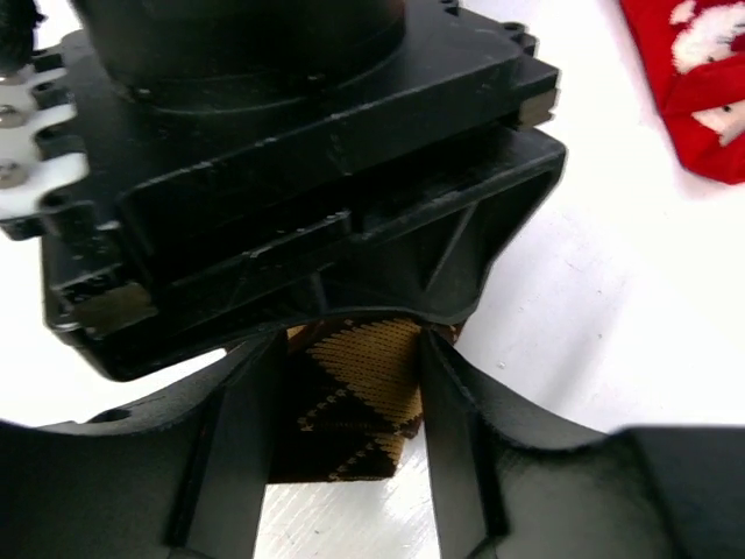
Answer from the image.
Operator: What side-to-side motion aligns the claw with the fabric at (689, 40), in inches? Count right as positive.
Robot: +5.6
